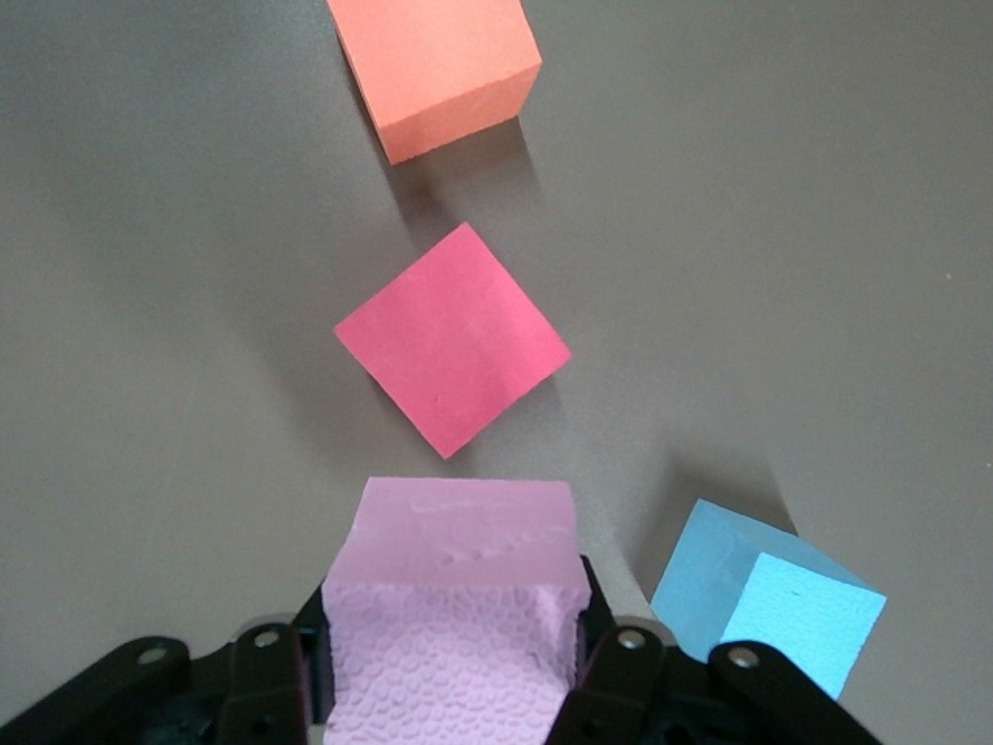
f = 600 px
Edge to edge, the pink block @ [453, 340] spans 5.8cm.
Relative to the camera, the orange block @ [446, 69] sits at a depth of 19.8cm.
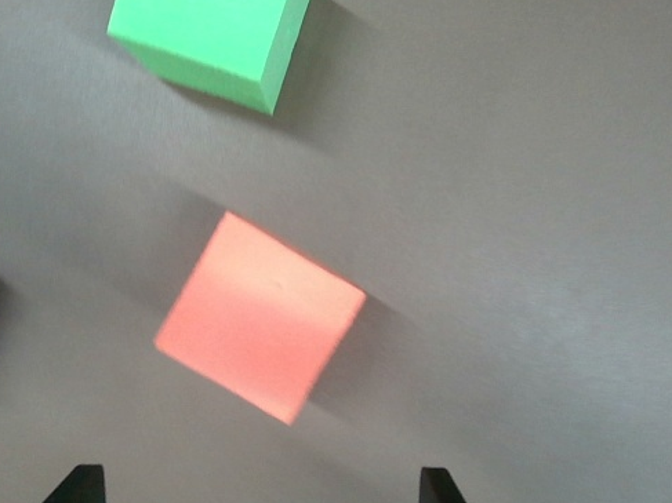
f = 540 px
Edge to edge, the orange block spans 6.2cm.
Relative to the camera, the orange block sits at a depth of 20.6cm.
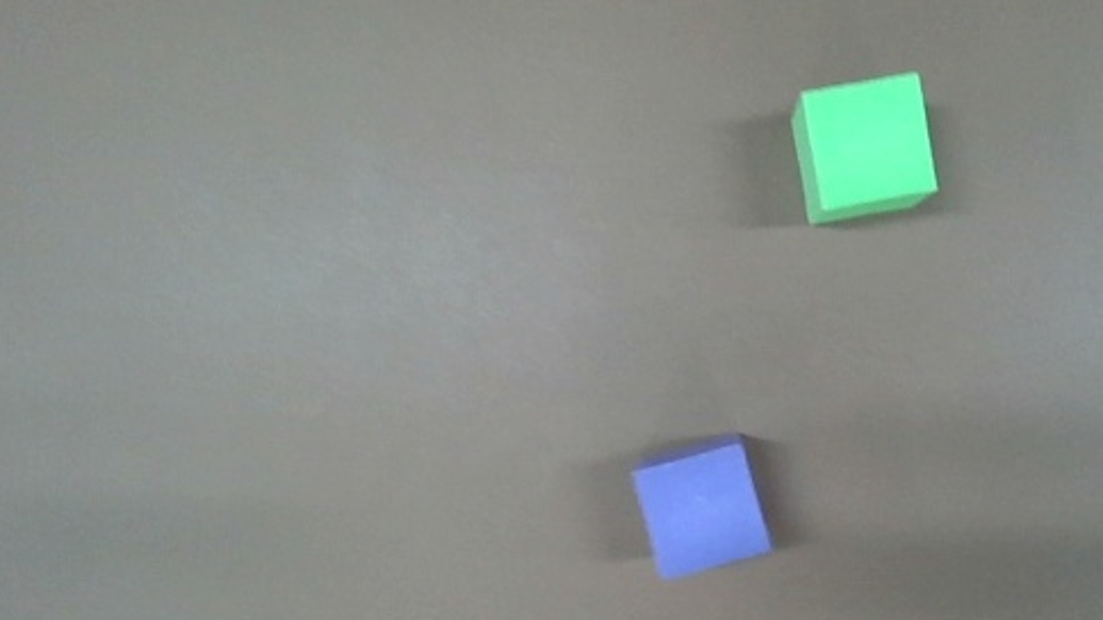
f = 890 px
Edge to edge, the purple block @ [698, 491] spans 5.8cm.
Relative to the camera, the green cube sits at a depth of 44.8cm.
